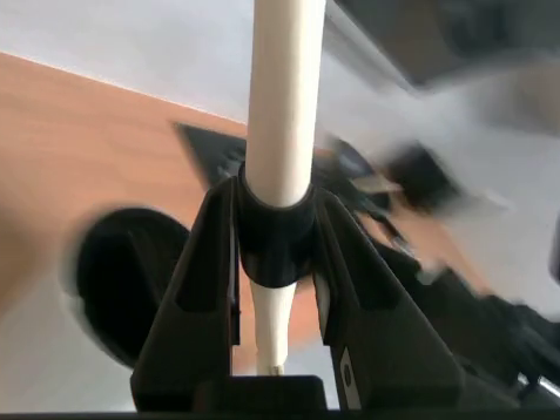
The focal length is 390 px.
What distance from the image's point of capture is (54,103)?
0.563 metres

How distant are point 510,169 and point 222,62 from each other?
4.726 ft

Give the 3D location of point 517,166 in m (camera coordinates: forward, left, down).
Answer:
(1.734, -1.017, -0.190)

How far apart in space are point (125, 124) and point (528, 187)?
5.694 feet

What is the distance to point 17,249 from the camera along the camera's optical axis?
0.394 metres

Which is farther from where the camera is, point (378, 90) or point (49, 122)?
point (378, 90)

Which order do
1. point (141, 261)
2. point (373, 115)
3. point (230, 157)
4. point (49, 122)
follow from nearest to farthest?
point (141, 261) → point (49, 122) → point (230, 157) → point (373, 115)

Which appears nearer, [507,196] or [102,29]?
[102,29]

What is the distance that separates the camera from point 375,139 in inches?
59.23

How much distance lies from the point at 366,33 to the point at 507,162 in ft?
3.712

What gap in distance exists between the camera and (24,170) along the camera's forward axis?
0.453 meters

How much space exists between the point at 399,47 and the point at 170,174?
0.657m

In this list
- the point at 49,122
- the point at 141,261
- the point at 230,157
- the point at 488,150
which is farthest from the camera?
the point at 488,150

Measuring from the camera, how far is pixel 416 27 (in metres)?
0.899

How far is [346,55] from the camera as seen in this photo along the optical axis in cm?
104.7

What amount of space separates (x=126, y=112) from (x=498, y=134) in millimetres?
1475

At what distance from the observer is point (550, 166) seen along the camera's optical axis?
168.4 cm

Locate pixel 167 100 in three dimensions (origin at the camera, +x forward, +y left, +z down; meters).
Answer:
(0.859, 0.261, -0.253)

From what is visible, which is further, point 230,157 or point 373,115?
point 373,115

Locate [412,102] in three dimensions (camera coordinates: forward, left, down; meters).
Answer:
(1.464, -0.486, -0.399)

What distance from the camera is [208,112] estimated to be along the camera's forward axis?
3.139ft

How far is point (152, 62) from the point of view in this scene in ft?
2.492

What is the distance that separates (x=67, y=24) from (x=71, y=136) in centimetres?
21.0
